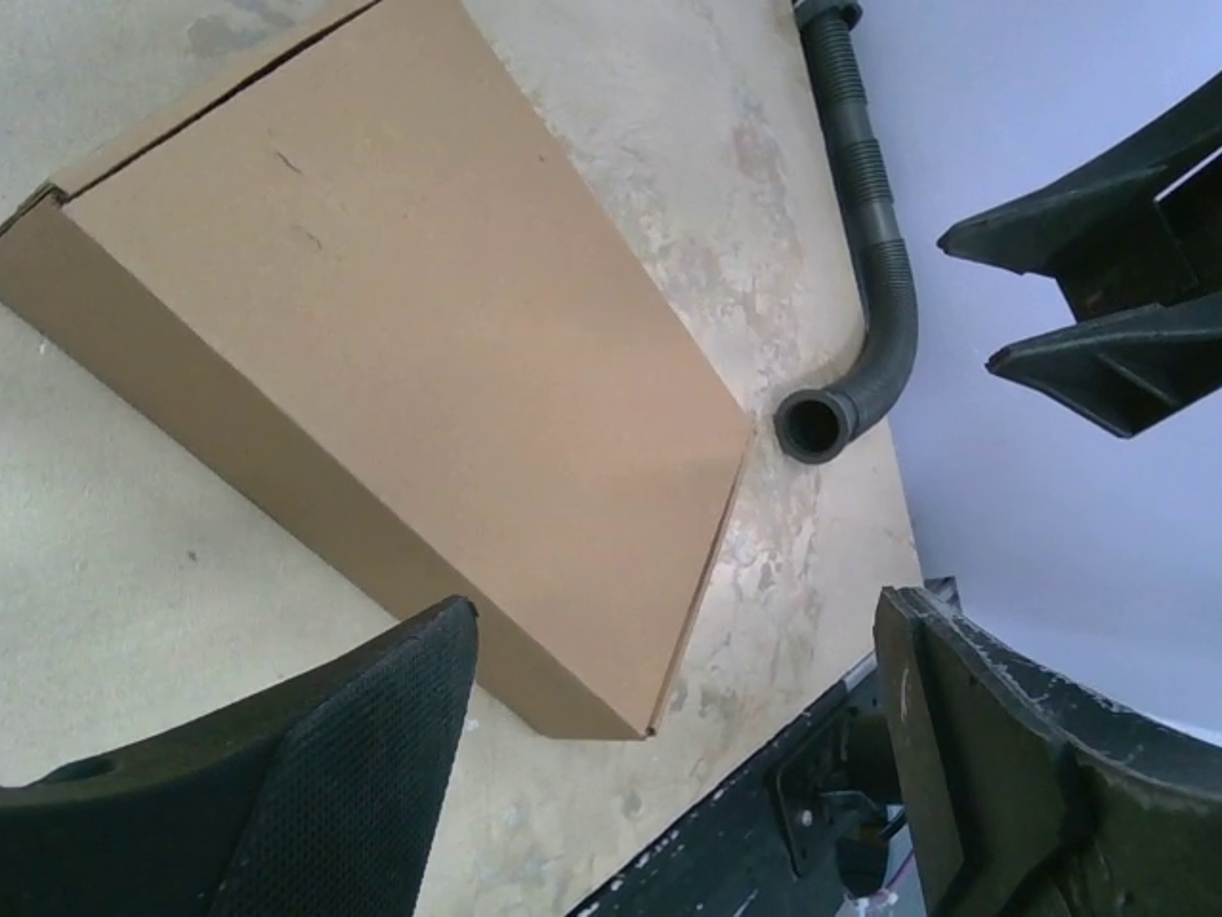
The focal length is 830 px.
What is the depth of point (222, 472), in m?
0.27
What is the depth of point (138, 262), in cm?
20.6
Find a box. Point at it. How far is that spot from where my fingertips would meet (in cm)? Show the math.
Where the fingertips would meet: at (689, 599), depth ≈ 14.8 cm
Box: at (329, 266), depth ≈ 25.1 cm
Ahead = object depth - fingertip depth = 25.1 - 14.8 = 10.3 cm
Right of the fingertips ≈ -11.6 cm
Down from the fingertips ≈ -8.4 cm
Distance = sqrt(ahead^2 + right^2 + down^2) = sqrt(10.3^2 + (-11.6)^2 + (-8.4)^2) = 17.6 cm
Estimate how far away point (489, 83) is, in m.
0.33
